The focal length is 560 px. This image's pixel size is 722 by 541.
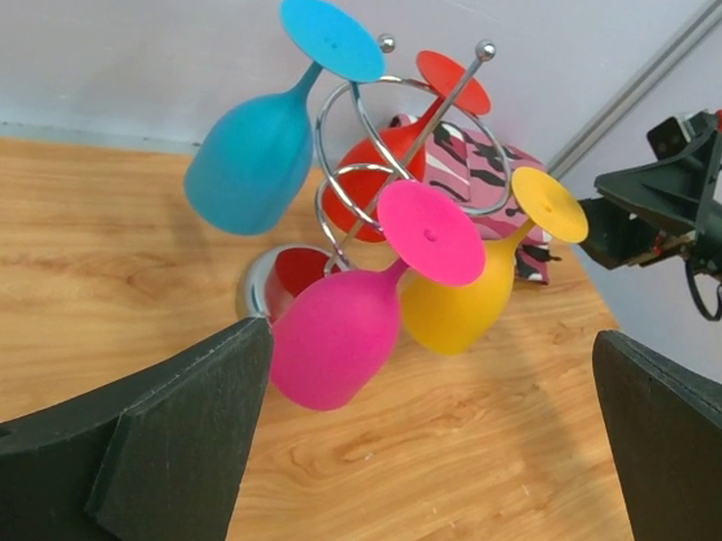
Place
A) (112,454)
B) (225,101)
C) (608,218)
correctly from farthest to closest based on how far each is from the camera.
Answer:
1. (225,101)
2. (608,218)
3. (112,454)

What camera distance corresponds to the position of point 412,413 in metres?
0.547

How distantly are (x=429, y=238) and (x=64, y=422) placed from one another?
0.849 feet

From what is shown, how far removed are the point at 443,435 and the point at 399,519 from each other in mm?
101

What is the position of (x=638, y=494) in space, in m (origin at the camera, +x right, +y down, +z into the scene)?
(0.057, 0.046, 0.108)

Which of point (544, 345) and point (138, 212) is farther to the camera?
point (544, 345)

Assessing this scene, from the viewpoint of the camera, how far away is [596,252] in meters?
0.468

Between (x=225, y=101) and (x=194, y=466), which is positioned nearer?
(x=194, y=466)

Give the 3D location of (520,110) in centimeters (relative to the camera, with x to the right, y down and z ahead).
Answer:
(23.9, -23.9, 81.5)

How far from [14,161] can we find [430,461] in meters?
0.448

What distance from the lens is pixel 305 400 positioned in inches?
15.83

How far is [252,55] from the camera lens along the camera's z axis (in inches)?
22.68

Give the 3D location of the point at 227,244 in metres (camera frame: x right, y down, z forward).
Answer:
(-0.126, -0.025, 0.563)

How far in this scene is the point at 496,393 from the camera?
24.28 inches

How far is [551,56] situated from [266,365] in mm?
724

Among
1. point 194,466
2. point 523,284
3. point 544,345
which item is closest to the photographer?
point 194,466

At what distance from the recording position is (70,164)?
1.751 feet

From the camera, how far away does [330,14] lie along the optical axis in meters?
0.371

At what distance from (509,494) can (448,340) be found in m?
0.183

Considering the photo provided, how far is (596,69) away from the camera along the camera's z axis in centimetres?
79.7

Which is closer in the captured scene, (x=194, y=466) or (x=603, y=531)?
(x=194, y=466)

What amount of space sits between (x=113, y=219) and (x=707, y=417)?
0.519 m

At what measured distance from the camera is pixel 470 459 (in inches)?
21.50
